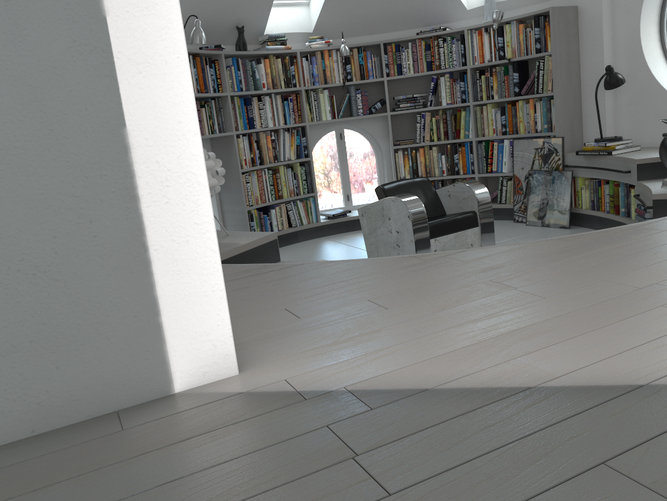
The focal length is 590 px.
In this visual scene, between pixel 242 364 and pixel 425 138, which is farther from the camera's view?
pixel 425 138

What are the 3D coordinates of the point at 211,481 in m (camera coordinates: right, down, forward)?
(-0.21, 0.41, 1.06)

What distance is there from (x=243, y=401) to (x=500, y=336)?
67 centimetres

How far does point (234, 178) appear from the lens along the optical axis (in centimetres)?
599

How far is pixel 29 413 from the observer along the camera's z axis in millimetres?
1299

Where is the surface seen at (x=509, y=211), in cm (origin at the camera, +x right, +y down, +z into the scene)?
(188, -41, 634)

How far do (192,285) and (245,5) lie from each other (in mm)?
4999

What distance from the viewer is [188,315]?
4.67 feet

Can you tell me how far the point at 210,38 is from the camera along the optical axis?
5904 mm

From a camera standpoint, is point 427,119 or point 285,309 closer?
point 285,309

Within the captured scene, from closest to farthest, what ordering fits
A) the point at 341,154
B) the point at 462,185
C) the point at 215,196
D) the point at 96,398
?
the point at 96,398, the point at 462,185, the point at 215,196, the point at 341,154

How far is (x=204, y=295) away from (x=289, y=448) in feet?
1.51

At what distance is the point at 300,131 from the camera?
6.46 m

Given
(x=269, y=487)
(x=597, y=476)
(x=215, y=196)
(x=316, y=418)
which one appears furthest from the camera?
(x=215, y=196)

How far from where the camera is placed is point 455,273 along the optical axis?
7.03ft

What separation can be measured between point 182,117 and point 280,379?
66 centimetres

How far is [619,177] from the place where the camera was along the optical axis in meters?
5.00

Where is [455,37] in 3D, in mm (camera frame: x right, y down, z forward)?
(1325, -2311, 6410)

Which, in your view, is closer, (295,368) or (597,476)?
(597,476)

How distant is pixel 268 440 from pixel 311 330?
0.60 meters

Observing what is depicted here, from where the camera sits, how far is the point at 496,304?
1773 millimetres

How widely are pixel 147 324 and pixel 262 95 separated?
5.16 metres

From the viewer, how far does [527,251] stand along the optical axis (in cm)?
232
